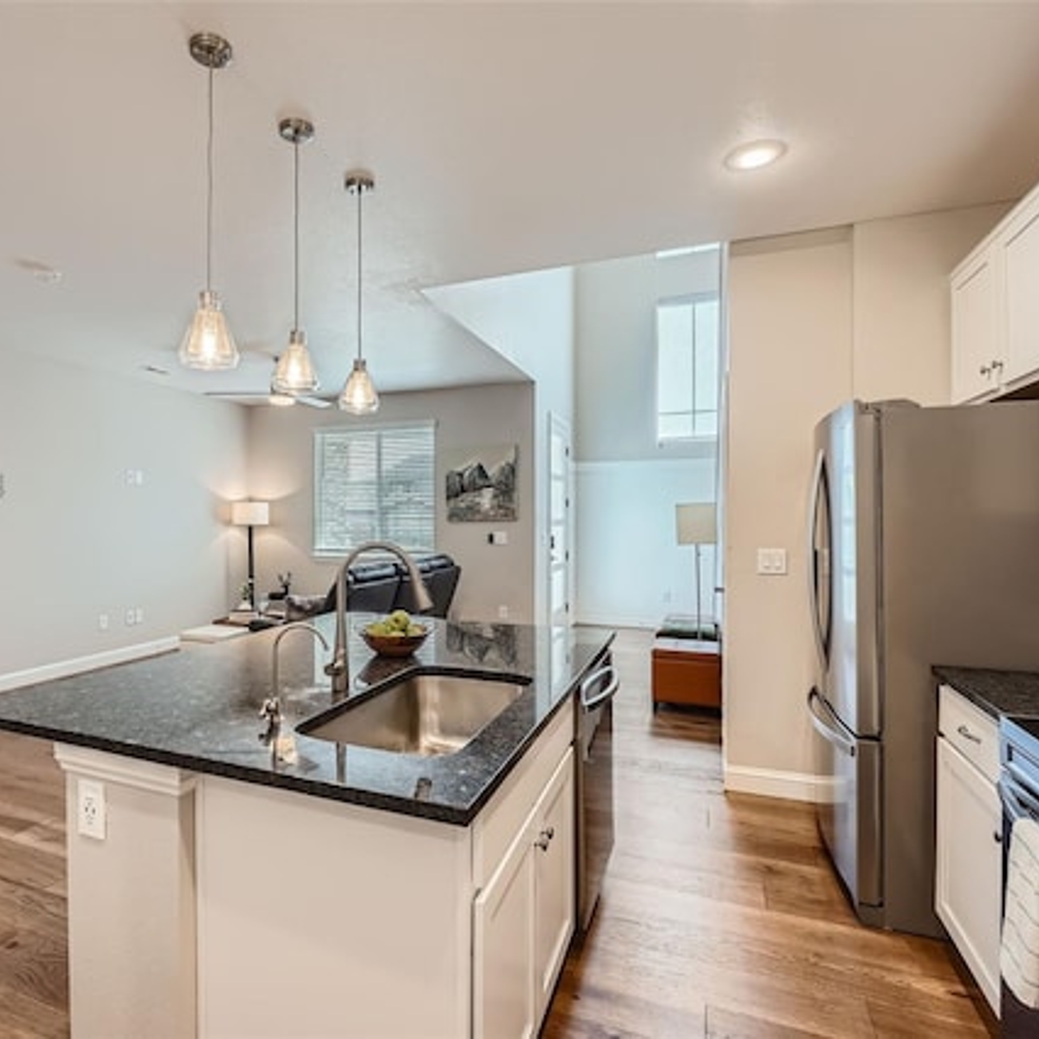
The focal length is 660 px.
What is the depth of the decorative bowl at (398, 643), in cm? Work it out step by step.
Endpoints: (360, 636), (428, 635)
Physical span ≈ 21.3 cm
Span in pixels = √((428 - 360)² + (636 - 635)²) = 68 px
Depth = focal length · physical span / span in pixels = 660 · 21.3 / 68 = 206.7 cm
